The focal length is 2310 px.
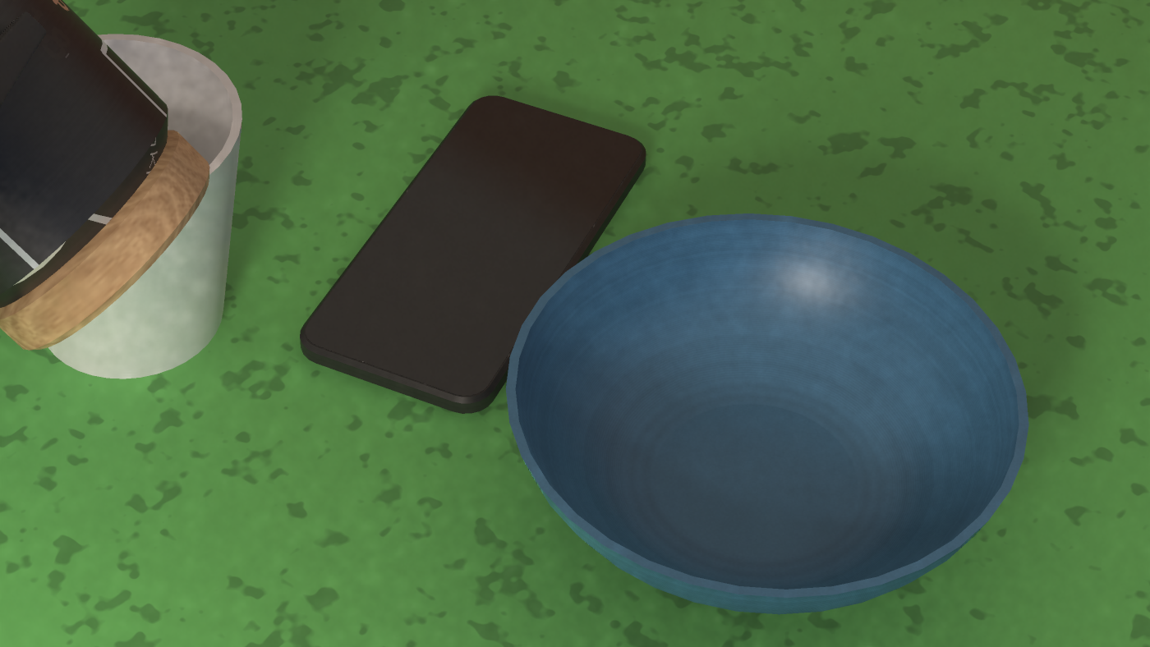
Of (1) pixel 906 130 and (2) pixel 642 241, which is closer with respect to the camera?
(2) pixel 642 241

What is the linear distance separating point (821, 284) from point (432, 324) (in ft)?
0.44

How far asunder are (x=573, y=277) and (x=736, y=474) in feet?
0.27

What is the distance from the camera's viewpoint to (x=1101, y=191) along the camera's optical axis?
33.74 inches

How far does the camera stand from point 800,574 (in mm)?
721

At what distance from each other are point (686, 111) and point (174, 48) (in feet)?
0.69

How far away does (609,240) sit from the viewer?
83.2 cm

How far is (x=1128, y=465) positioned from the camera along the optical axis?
76.2cm

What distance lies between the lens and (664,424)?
764mm

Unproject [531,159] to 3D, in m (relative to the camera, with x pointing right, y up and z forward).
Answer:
(-0.016, 0.060, 0.850)

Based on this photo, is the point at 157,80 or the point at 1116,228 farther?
the point at 1116,228

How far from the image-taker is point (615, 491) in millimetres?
741

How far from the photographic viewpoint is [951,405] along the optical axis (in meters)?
0.75

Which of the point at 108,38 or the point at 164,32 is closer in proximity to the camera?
the point at 108,38

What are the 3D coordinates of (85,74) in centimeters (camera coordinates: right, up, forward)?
(-11.8, 6.0, 55.6)

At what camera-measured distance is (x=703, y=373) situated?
0.78 metres

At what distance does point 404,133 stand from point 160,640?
246mm
